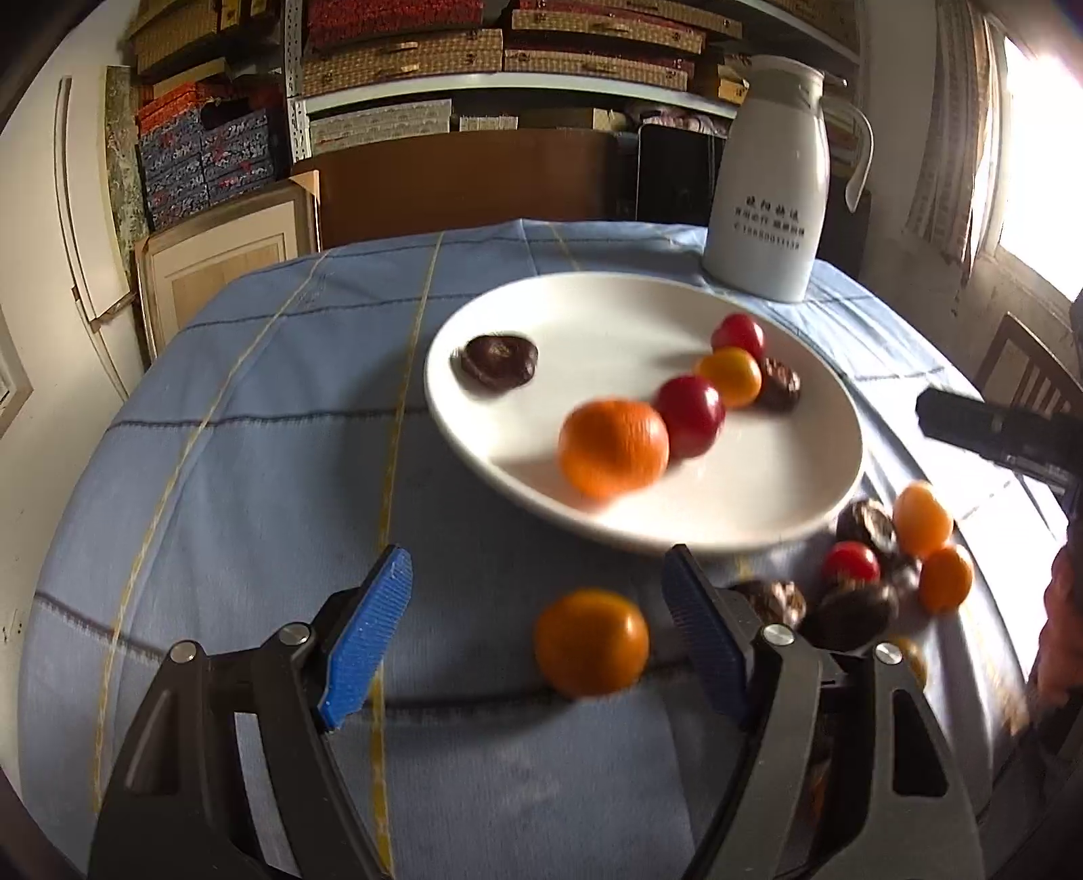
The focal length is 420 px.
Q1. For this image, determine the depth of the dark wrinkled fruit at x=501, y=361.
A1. 0.230 m

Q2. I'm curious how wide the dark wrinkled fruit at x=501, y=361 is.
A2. 0.043 m

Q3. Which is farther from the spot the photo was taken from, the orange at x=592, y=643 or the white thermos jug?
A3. The white thermos jug

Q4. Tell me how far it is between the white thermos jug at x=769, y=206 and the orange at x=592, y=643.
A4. 0.447 m

